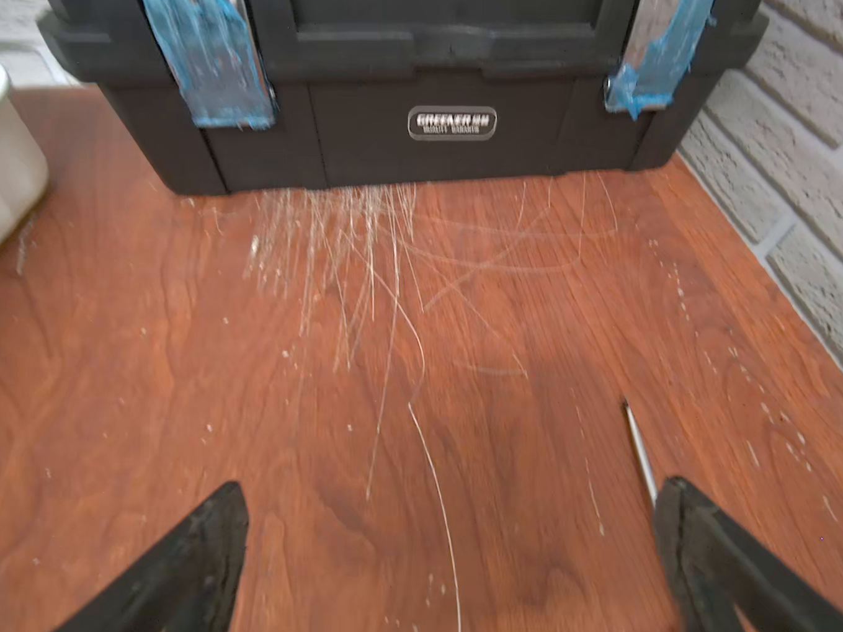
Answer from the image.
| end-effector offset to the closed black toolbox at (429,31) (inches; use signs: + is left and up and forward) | (0.6, 3.7, 7.4) |
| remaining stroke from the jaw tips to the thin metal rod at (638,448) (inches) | 3.4 |
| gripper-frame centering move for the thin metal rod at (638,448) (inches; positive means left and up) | (-3.6, -3.2) |
